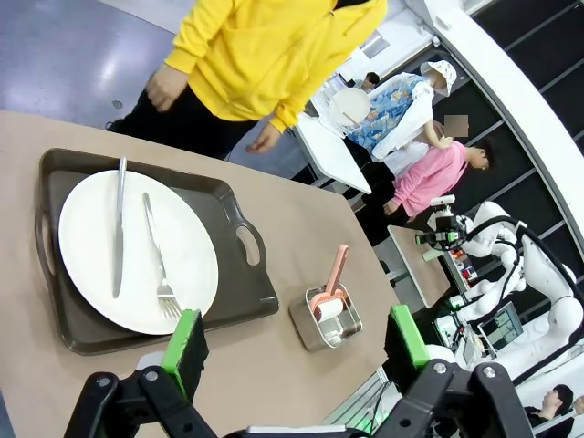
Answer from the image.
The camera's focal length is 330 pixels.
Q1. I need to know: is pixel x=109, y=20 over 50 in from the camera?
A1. Yes

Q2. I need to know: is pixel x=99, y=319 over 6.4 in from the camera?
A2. Yes

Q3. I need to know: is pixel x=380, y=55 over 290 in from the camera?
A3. No

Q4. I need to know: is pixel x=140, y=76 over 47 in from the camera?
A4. Yes

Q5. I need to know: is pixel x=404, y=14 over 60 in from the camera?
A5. Yes

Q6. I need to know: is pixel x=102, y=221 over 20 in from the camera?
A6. No

